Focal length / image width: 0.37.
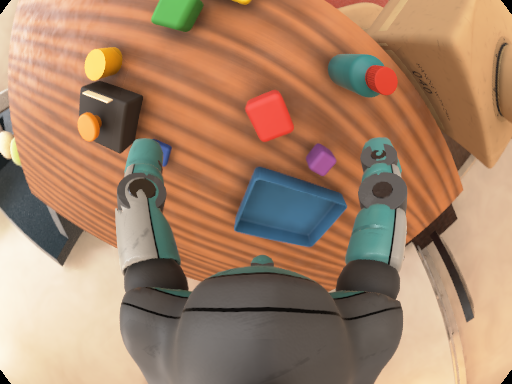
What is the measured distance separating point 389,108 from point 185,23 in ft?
1.257

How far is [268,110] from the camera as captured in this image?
0.258m

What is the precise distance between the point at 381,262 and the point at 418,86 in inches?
18.76

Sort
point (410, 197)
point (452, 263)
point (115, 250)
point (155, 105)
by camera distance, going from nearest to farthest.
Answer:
point (155, 105) → point (410, 197) → point (452, 263) → point (115, 250)

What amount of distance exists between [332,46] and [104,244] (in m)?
1.864

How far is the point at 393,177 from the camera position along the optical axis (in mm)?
67

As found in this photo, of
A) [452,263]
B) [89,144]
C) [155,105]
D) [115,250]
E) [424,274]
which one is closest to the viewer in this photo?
[155,105]

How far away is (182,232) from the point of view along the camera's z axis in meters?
0.533

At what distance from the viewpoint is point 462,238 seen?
1.009m

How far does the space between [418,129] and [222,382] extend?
1.615 feet

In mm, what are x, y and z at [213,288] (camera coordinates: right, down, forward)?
(-8, 18, 30)

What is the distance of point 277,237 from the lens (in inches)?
18.58

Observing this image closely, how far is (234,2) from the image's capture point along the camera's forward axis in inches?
7.16

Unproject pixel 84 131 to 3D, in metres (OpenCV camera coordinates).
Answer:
(-0.302, -0.106, 0.220)

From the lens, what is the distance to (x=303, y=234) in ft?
1.670

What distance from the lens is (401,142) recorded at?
1.050 ft

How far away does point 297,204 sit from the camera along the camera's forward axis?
1.440 feet

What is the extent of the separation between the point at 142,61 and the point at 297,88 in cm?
28.3

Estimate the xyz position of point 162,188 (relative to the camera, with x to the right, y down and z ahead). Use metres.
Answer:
(-0.042, -0.002, 0.077)

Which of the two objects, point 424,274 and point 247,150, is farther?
point 424,274

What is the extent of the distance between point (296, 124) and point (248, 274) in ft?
1.071

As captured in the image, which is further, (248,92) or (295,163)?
(295,163)
